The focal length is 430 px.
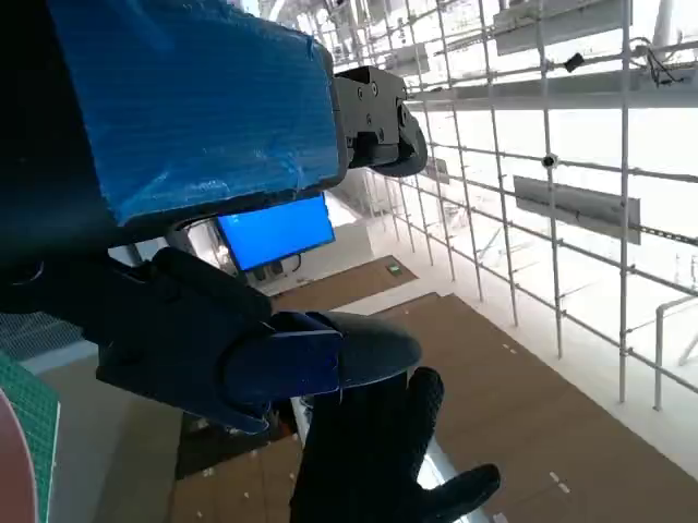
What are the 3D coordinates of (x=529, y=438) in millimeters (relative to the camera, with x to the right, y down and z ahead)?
(983, 943, 2294)

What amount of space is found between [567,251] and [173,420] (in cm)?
314.5

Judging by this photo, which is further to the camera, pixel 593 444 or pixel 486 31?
pixel 486 31

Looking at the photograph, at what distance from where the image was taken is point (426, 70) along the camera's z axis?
3.981m

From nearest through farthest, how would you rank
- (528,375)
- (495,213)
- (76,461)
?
1. (76,461)
2. (528,375)
3. (495,213)

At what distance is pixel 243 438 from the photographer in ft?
9.374

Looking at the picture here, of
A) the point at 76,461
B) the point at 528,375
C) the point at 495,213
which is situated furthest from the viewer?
the point at 495,213

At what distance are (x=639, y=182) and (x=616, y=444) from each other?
1.397 metres

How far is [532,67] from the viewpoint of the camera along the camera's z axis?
2.751 metres

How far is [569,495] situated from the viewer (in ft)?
6.434

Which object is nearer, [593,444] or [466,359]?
[593,444]

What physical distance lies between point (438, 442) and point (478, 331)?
3.682 feet

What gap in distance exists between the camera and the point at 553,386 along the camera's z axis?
2590 millimetres

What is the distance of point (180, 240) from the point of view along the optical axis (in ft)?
4.029

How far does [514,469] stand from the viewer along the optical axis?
2.164 m

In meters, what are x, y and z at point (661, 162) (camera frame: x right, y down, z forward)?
(1.622, -0.525, 2.188)

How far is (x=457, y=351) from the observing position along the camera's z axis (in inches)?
125.17

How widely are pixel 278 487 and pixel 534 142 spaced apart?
109.93 inches

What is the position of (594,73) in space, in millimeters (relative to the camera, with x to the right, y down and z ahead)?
(1339, -1034, 2293)

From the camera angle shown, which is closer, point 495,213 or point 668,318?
point 668,318

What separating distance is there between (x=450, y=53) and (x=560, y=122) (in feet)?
4.186

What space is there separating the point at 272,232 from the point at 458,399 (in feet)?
6.245

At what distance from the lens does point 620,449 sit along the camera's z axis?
2102mm
